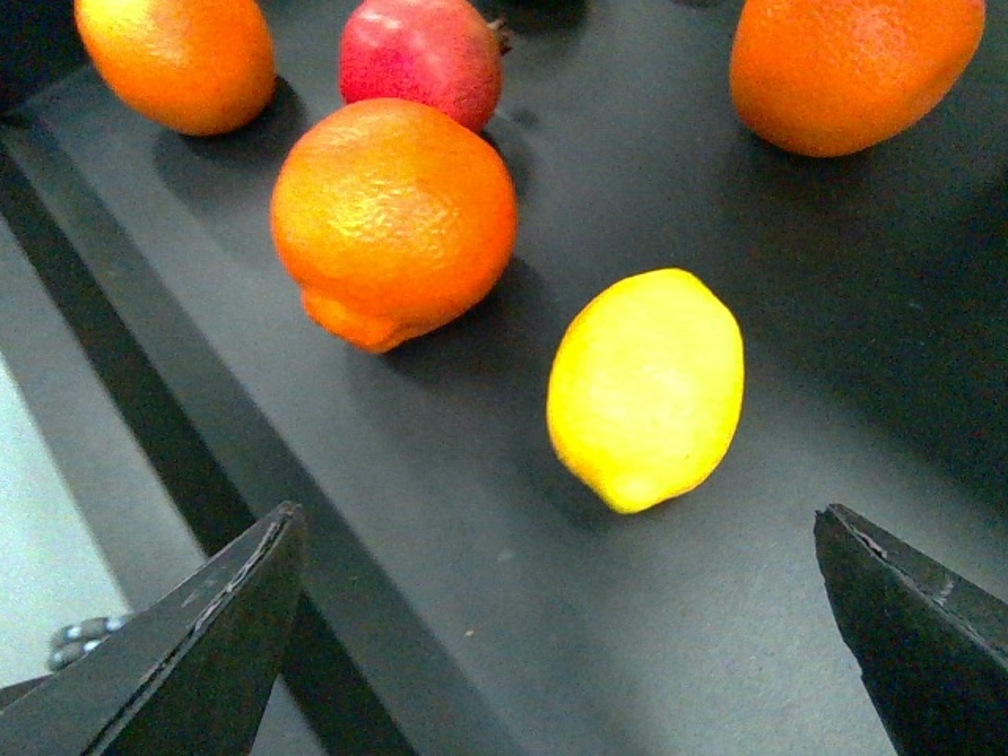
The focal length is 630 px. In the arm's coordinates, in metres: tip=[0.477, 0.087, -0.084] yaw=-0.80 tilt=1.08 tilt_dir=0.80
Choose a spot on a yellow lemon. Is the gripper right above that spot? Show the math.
Yellow lemon: at (648, 392)
Where the gripper would land: (546, 659)
Gap right in the image ≈ 0.032 m
Gap up in the image ≈ 0.066 m
Image right, in the arm's axes = (cos(yaw), sin(yaw)) = (cos(-0.80), sin(-0.80)) = (0.697, -0.717)
Image up, in the arm's axes = (-sin(yaw), cos(yaw)) = (0.717, 0.697)
Move = gap right × image right + gap up × image up = 0.032 × (0.697, -0.717) + 0.066 × (0.717, 0.697) = (0.070, 0.023) m
New position = tip + move = (0.477, 0.087) + (0.070, 0.023) = (0.547, 0.110) m
Length of the move = √(0.070² + 0.023²) = 0.074 m
Lined up (within 0.02 m)? 0.074 ≥ 0.02, so no
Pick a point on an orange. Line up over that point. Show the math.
Orange: at (396, 221)
Where the gripper would land: (546, 659)
Gap right in the image ≈ -0.049 m
Gap up in the image ≈ 0.128 m
Image right, in the arm's axes = (cos(yaw), sin(yaw)) = (cos(-0.80), sin(-0.80)) = (0.697, -0.717)
Image up, in the arm's axes = (-sin(yaw), cos(yaw)) = (0.717, 0.697)
Move = gap right × image right + gap up × image up = -0.049 × (0.697, -0.717) + 0.128 × (0.717, 0.697) = (0.058, 0.124) m
New position = tip + move = (0.477, 0.087) + (0.058, 0.124) = (0.535, 0.211) m
Length of the move = √(0.058² + 0.124²) = 0.137 m
Already lined up (within 0.02 m)? 0.137 ≥ 0.02, so no
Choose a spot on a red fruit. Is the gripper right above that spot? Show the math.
Red fruit: at (421, 55)
Where the gripper would land: (546, 659)
Gap right in the image ≈ -0.052 m
Gap up in the image ≈ 0.247 m
Image right, in the arm's axes = (cos(yaw), sin(yaw)) = (cos(-0.80), sin(-0.80)) = (0.697, -0.717)
Image up, in the arm's axes = (-sin(yaw), cos(yaw)) = (0.717, 0.697)
Move = gap right × image right + gap up × image up = -0.052 × (0.697, -0.717) + 0.247 × (0.717, 0.697) = (0.141, 0.209) m
New position = tip + move = (0.477, 0.087) + (0.141, 0.209) = (0.618, 0.296) m
Length of the move = √(0.141² + 0.209²) = 0.252 m
Lined up (within 0.02 m)? 0.252 ≥ 0.02, so no
